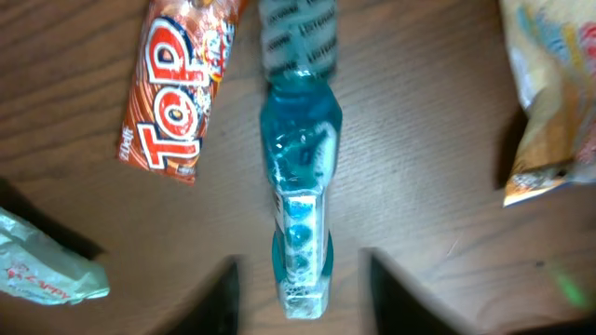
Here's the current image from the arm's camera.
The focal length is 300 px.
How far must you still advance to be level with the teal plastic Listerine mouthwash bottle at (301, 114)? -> 52 mm along the approach axis.
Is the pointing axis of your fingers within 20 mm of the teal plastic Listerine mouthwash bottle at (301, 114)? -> no
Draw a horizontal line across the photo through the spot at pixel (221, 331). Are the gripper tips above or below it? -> In the photo, the gripper tips are above the spot at pixel (221, 331).
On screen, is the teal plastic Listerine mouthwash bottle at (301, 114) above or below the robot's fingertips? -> The teal plastic Listerine mouthwash bottle at (301, 114) appears above the robot's fingertips in the image.
